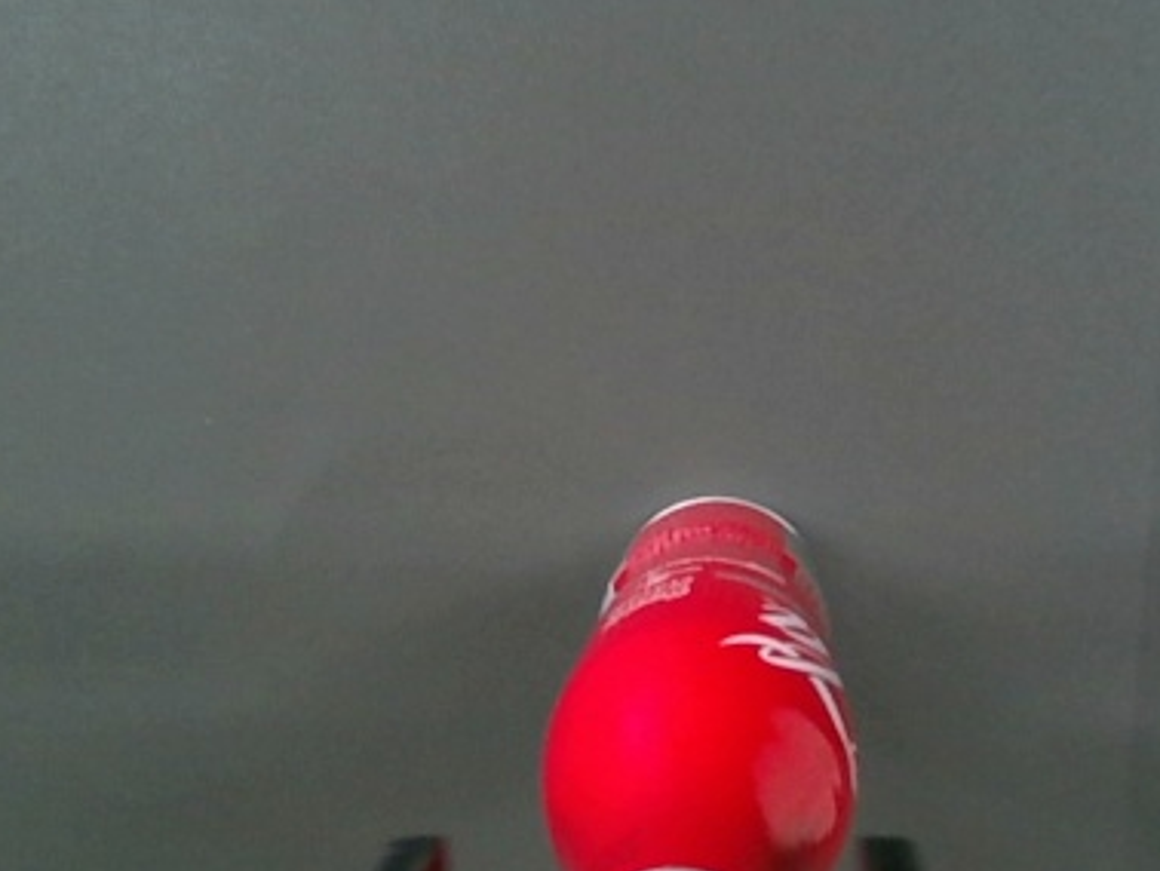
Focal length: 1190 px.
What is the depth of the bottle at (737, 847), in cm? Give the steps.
Actual span ≈ 3.9 cm
Edge pixels: (556, 846), (841, 849)
Span in the image = √((841 - 556)² + (849 - 846)²) = 285 px
Depth = focal length · actual span / span in the image = 1190 · 3.9 / 285 = 16.3 cm
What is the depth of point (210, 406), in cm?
28.2
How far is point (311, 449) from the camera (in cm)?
28.4
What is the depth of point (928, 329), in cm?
27.9
